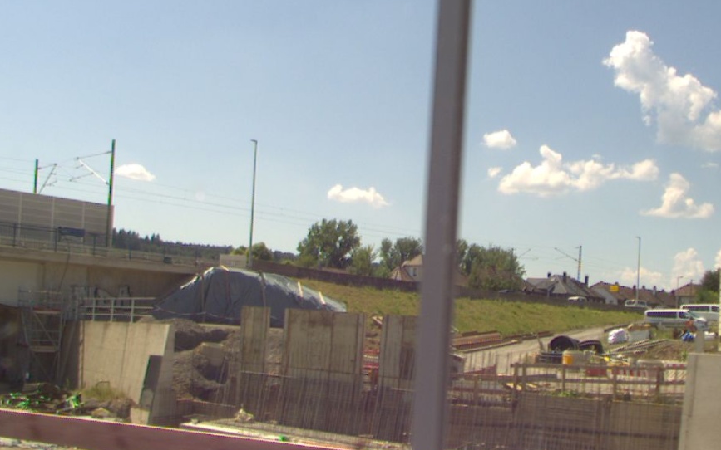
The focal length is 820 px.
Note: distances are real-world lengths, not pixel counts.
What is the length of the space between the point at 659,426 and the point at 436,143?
997 inches

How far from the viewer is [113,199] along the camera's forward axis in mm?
62881

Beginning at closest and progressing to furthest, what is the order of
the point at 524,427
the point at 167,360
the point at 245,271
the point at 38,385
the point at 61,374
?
1. the point at 524,427
2. the point at 167,360
3. the point at 38,385
4. the point at 61,374
5. the point at 245,271

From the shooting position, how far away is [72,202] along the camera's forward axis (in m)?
61.7

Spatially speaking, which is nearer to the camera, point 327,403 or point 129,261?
point 327,403

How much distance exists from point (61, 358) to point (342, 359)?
64.8 feet

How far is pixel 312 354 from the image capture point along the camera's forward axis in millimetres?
35382

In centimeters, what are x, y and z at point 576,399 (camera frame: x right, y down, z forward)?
(825, 640, 3043)

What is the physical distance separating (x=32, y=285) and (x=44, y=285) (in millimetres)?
660

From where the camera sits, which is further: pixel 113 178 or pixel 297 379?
pixel 113 178

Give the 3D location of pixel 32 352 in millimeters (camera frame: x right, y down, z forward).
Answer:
(-18359, 6915, 45664)

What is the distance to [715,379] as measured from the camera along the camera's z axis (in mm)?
24887

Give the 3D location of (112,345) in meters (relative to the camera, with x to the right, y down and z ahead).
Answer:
(-12.78, 6.01, 41.97)

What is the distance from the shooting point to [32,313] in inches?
1889

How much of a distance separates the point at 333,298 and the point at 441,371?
5148cm

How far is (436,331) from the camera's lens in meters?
6.55

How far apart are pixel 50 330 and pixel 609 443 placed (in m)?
32.7

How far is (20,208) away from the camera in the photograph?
59.0m

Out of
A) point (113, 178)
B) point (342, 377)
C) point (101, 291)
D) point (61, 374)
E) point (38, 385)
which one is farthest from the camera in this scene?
point (113, 178)

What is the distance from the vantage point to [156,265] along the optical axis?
168 ft

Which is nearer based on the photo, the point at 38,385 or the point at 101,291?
the point at 38,385

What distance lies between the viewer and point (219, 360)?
4287cm

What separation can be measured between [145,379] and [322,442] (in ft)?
36.2
